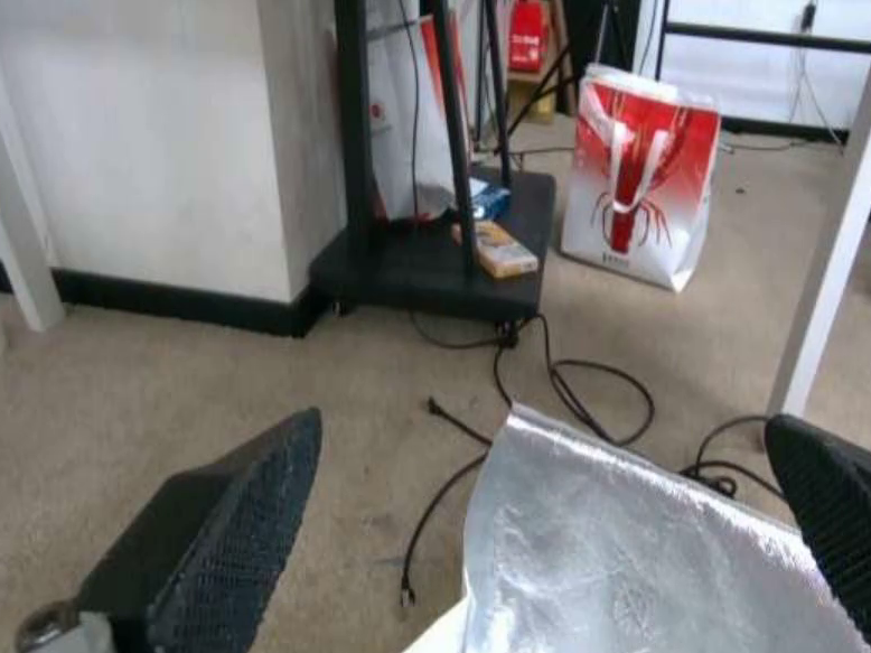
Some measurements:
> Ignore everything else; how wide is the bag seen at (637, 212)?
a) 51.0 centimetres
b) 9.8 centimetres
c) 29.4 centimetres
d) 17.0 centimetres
c)
